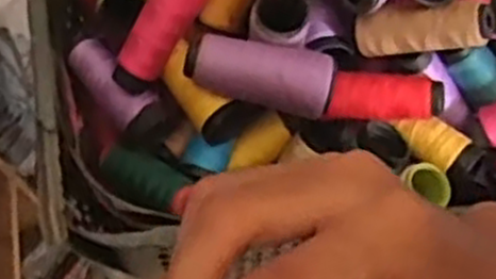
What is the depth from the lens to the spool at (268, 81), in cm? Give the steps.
Opposite edges: (188, 52), (330, 90)
Real size parallel to the image plane ≈ 11.8 cm
Size in pixels = √((330 - 188)² + (90 - 52)²) = 147 px
Focal length ≈ 850 px
Depth = focal length × real size / size in pixels = 850 × 11.8 / 147 = 68.2 cm
